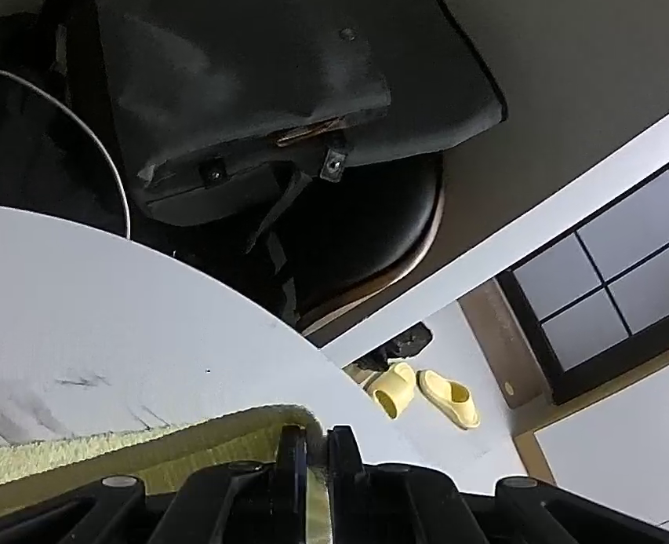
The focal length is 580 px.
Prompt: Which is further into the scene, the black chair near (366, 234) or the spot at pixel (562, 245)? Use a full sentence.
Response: Of the pair the black chair near (366, 234) and the spot at pixel (562, 245), the one farther out is the spot at pixel (562, 245).

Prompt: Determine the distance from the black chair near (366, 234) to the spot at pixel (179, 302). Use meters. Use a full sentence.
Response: distance from the black chair near (366, 234) to the spot at pixel (179, 302) is roughly 0.346 m

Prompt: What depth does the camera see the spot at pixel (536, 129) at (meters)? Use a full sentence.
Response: The distance from the camera to the spot at pixel (536, 129) comes out to 0.643 m.

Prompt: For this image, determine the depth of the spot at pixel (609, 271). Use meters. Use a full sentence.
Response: Looking through the camera, the spot at pixel (609, 271) is about 2.205 m away.

